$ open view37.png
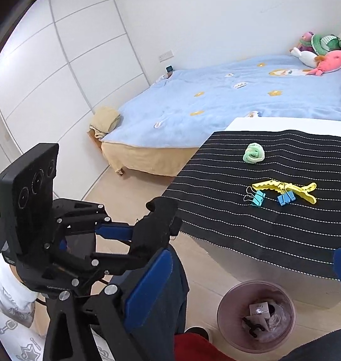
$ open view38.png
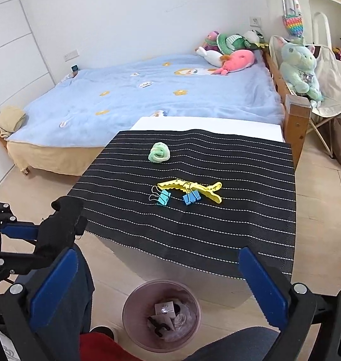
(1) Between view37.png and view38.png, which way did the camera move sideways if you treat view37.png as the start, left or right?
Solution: Right.
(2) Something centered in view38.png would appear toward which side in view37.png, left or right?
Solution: Right.
